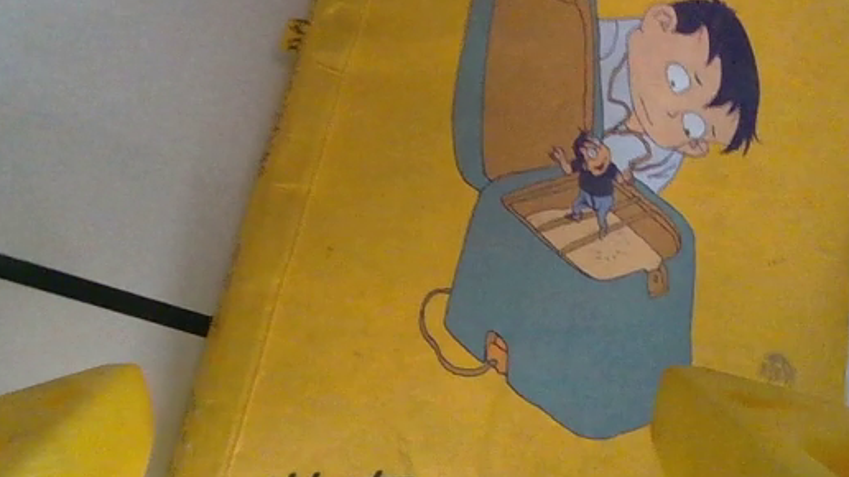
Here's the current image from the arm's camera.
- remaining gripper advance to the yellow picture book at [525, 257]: 4 cm
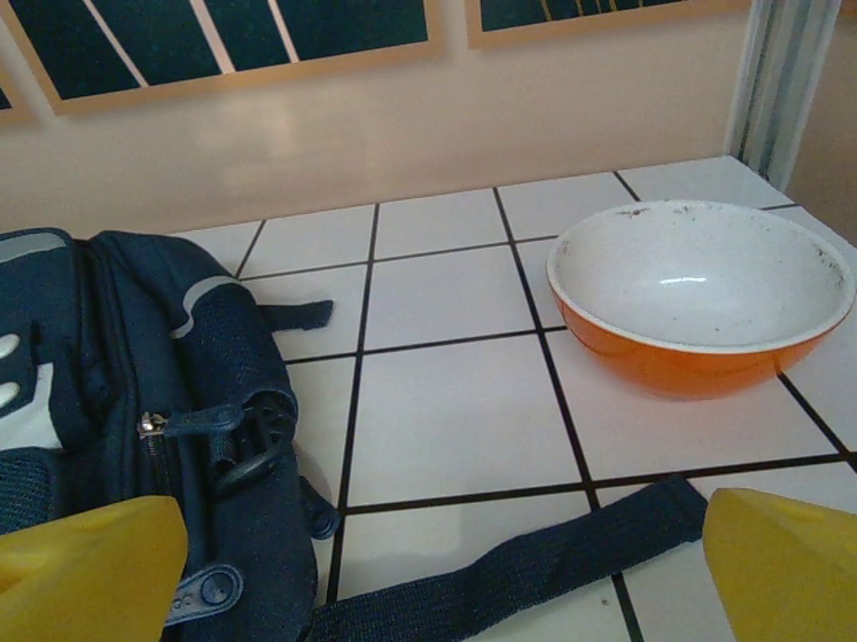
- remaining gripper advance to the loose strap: 6 cm
